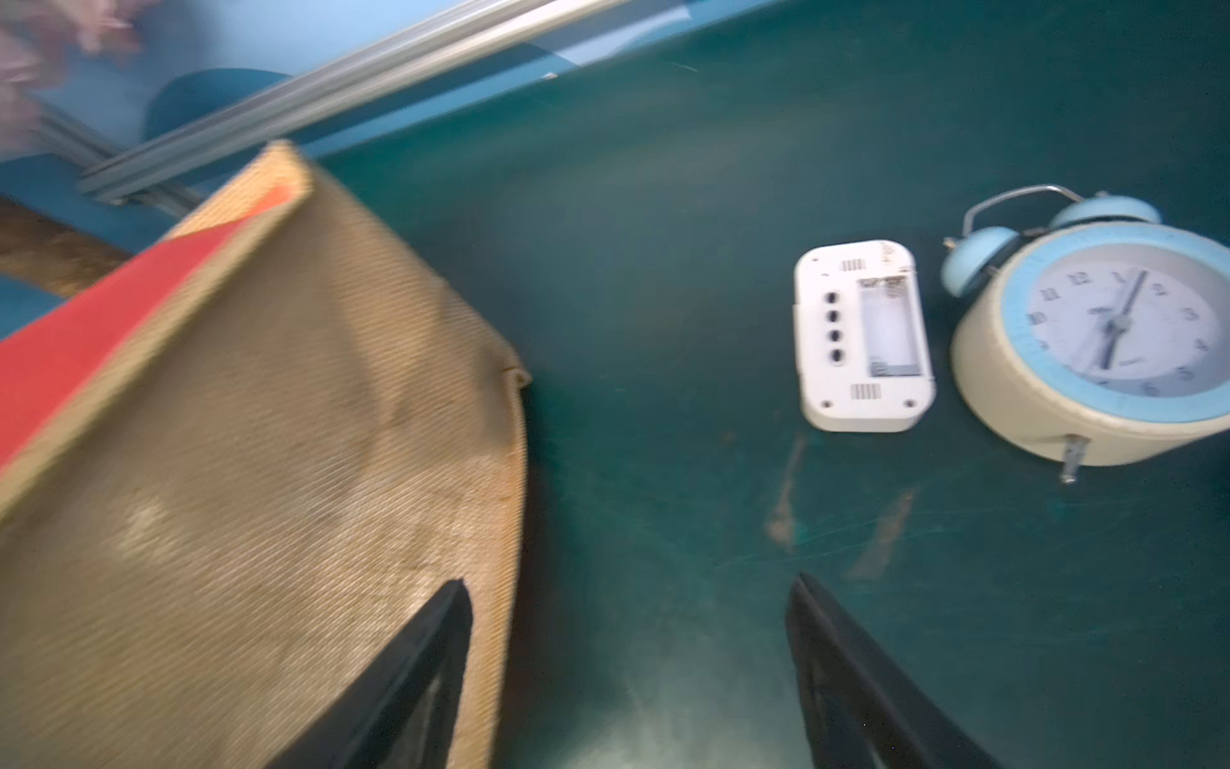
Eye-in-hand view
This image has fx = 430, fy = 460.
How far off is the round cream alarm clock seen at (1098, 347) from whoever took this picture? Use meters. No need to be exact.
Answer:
0.16 meters
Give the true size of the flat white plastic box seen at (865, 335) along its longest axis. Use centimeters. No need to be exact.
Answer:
9 centimeters
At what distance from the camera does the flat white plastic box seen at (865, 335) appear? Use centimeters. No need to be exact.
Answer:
21 centimeters
